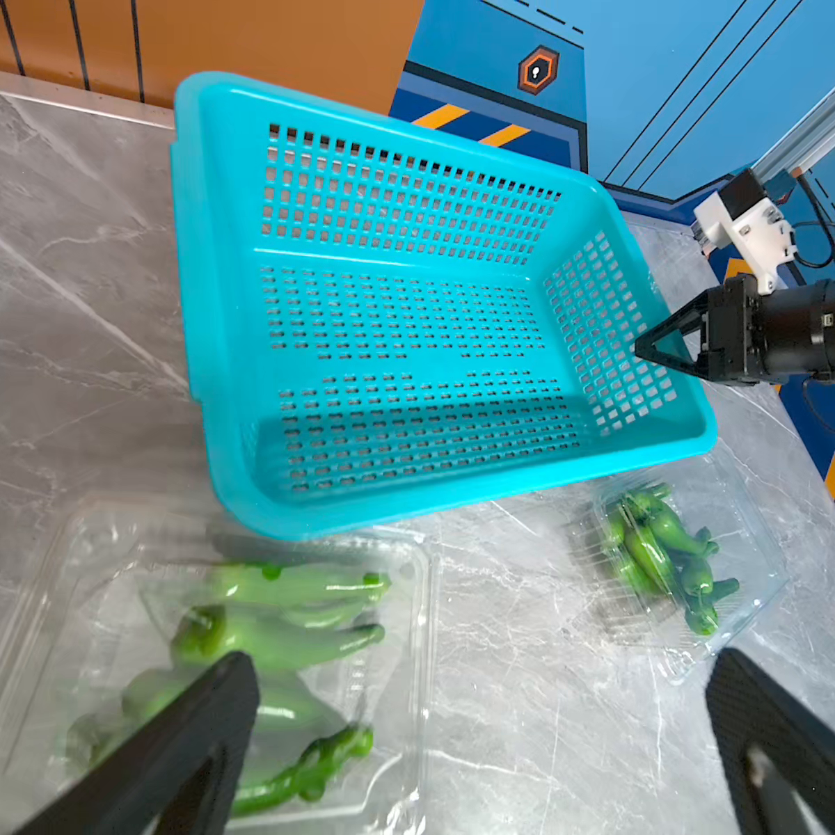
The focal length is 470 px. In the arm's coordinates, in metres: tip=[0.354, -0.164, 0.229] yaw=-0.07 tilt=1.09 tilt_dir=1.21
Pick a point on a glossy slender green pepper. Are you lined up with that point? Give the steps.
Glossy slender green pepper: at (322, 581)
Going straight down, the gripper lands at: (301, 698)
Gap right in the picture ≈ 0.001 m
Gap up in the picture ≈ 0.058 m
Picture right, in the arm's axes = (cos(yaw), sin(yaw)) = (cos(-0.07), sin(-0.07)) = (0.998, -0.070)
Picture up, in the arm's axes = (-sin(yaw), cos(yaw)) = (0.070, 0.998)
Move = gap right × picture right + gap up × picture up = 0.001 × (0.998, -0.070) + 0.058 × (0.070, 0.998) = (0.005, 0.058) m
Goal = tip + move = (0.354, -0.164) + (0.005, 0.058) = (0.359, -0.106) m
Distance to move = √(0.005² + 0.058²) = 0.058 m
Lined up (within 0.02 m)? 0.058 ≥ 0.02, so no
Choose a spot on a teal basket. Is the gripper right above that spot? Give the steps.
Teal basket: at (419, 297)
Going straight down, the gripper lands at: (301, 698)
Gap right in the picture ≈ 0.042 m
Gap up in the picture ≈ 0.286 m
Picture right, in the arm's axes = (cos(yaw), sin(yaw)) = (cos(-0.07), sin(-0.07)) = (0.998, -0.070)
Picture up, in the arm's axes = (-sin(yaw), cos(yaw)) = (0.070, 0.998)
Move = gap right × picture right + gap up × picture up = 0.042 × (0.998, -0.070) + 0.286 × (0.070, 0.998) = (0.062, 0.282) m
Goal = tip + move = (0.354, -0.164) + (0.062, 0.282) = (0.416, 0.118) m
Distance to move = √(0.062² + 0.282²) = 0.289 m
Lined up (within 0.02 m)? 0.289 ≥ 0.02, so no
